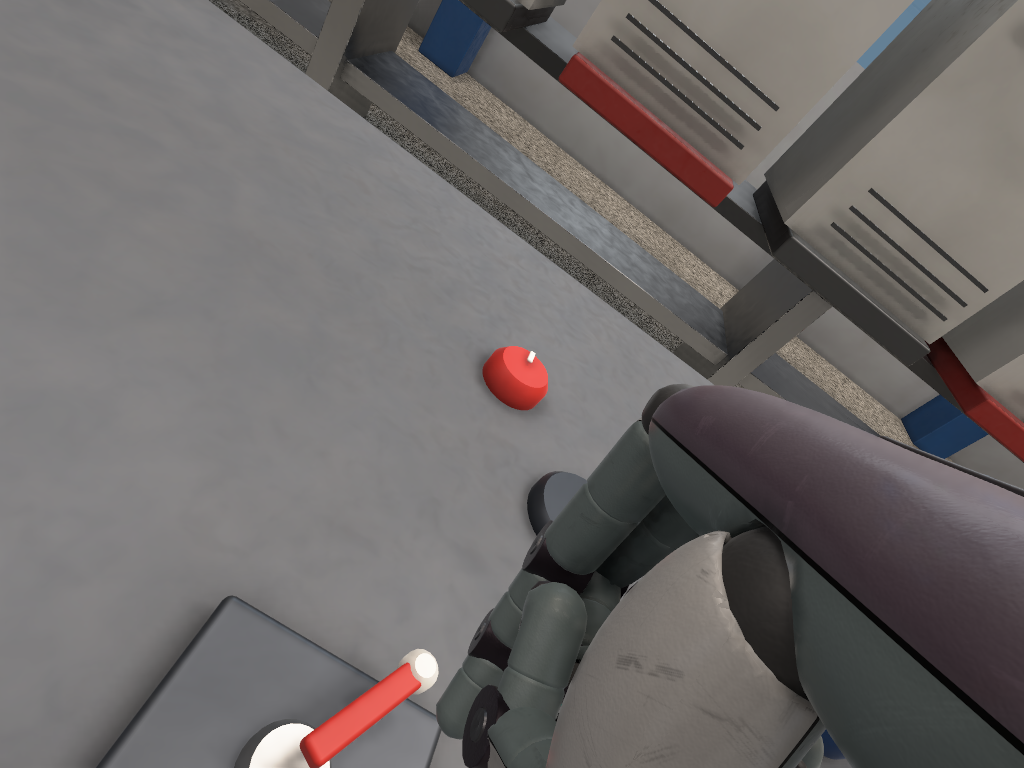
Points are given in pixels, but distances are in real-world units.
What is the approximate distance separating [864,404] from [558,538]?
475.1cm

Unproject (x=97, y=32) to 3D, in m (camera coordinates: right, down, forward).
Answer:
(-0.414, -0.351, 0.588)

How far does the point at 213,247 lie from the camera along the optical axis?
0.49m

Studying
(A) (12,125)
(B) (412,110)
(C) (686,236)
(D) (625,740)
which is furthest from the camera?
(C) (686,236)

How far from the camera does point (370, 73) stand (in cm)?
213.2

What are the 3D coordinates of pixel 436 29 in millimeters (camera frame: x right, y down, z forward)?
(-450, -2114, 3509)

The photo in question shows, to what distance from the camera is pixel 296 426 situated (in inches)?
16.72

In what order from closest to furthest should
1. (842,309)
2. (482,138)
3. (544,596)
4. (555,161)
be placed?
(544,596) → (842,309) → (482,138) → (555,161)

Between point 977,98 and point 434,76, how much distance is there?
2807mm

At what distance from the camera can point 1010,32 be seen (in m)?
1.40

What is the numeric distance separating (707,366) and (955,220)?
0.99 meters

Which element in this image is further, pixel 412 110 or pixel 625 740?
pixel 412 110

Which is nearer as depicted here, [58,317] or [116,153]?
[58,317]

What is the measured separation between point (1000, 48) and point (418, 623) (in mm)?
1885

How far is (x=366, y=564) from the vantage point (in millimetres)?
387

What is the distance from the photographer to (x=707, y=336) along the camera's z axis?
236.0 centimetres

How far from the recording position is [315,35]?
2072mm

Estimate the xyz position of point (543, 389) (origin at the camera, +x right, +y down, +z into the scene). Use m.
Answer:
(0.031, 0.005, 0.584)

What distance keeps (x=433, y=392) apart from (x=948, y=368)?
2.19 m

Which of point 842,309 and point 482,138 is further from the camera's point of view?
point 482,138

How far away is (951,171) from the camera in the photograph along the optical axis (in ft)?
5.19

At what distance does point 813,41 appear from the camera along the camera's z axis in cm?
150.1

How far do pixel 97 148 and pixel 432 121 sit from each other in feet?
6.09
